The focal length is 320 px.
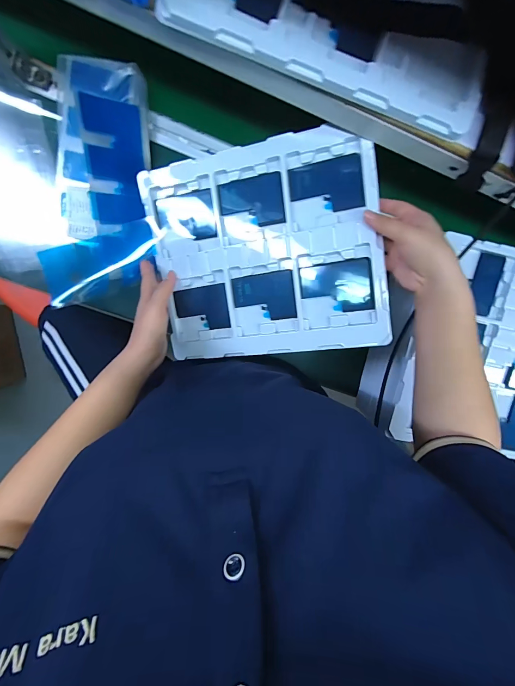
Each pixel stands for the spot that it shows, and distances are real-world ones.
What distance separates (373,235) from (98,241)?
400mm

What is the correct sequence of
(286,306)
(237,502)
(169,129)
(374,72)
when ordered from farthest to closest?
(169,129), (286,306), (374,72), (237,502)

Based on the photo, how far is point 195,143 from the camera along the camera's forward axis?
0.52 m

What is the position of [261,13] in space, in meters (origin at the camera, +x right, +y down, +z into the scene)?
(0.004, -0.306, 0.288)

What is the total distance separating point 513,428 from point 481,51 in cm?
51.8

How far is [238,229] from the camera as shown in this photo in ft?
1.44

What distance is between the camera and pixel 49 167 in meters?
0.50

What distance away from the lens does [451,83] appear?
1.022ft

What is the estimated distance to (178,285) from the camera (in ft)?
1.58

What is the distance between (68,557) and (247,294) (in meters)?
0.34

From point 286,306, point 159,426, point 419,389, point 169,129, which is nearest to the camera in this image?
point 159,426

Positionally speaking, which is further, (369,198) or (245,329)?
(245,329)

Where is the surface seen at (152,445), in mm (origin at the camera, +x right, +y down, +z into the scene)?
(-76, 74, 232)

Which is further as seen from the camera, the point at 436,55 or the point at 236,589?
the point at 436,55

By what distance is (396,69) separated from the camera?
30.5 centimetres

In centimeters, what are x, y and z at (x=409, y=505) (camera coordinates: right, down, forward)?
(9.6, 10.3, 20.0)

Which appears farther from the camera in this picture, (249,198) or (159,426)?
(249,198)

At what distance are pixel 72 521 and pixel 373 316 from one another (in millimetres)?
354

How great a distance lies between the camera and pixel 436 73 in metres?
0.31

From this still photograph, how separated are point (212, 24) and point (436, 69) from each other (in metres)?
0.22

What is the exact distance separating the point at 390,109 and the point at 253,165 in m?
0.17

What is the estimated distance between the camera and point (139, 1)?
277 millimetres

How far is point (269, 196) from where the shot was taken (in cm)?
42.3
